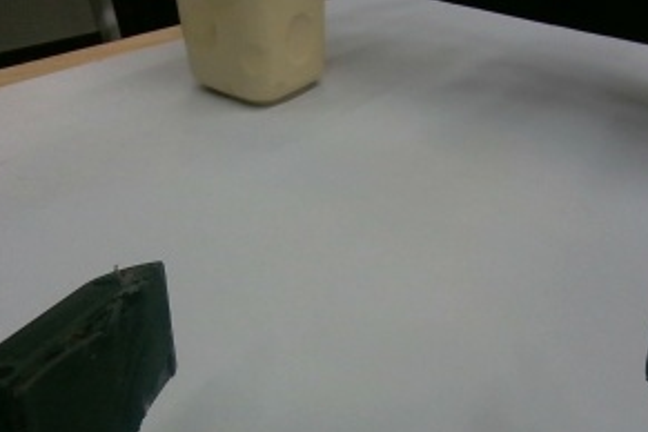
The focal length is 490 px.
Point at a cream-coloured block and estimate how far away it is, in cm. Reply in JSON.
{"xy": [254, 36], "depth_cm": 31.2}
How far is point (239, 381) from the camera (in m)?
0.174
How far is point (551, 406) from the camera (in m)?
0.173
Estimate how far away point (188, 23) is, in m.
0.331
